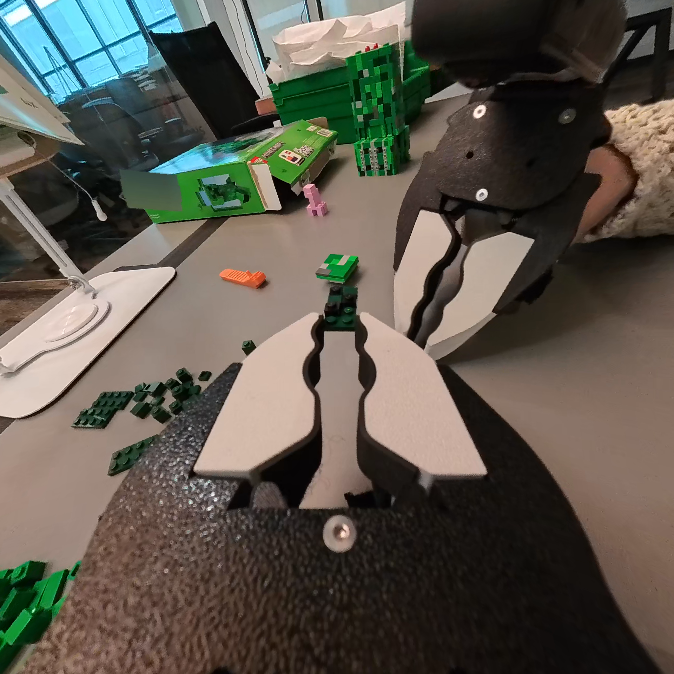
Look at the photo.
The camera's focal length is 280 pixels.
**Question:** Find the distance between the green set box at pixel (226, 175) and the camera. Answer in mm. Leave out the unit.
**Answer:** 428

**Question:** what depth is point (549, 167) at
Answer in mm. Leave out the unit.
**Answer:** 133

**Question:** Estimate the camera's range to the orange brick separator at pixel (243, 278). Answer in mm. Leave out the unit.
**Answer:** 318

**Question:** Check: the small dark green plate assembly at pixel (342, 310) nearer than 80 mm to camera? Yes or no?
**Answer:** No.

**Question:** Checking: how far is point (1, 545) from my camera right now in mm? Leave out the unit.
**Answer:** 174

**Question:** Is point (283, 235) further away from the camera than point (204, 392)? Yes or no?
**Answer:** Yes.

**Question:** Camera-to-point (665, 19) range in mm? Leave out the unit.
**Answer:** 1821

